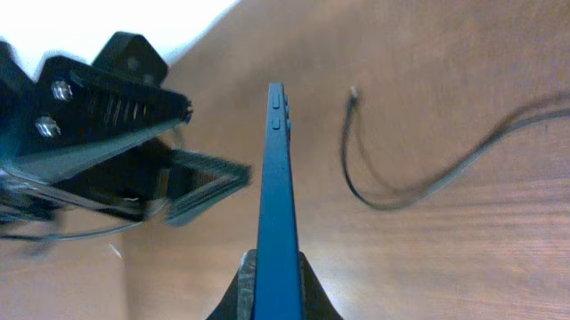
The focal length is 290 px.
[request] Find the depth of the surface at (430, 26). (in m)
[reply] ~0.30 m
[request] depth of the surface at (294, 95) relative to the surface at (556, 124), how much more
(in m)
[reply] ~0.19 m
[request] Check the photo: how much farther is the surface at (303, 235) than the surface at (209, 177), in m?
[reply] ~0.16 m
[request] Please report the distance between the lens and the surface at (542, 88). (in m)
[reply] ~0.24 m
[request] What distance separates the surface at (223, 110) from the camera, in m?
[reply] ~0.54 m
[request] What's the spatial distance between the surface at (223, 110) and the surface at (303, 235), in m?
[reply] ~0.27 m
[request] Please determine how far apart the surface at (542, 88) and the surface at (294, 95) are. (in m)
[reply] ~0.27 m
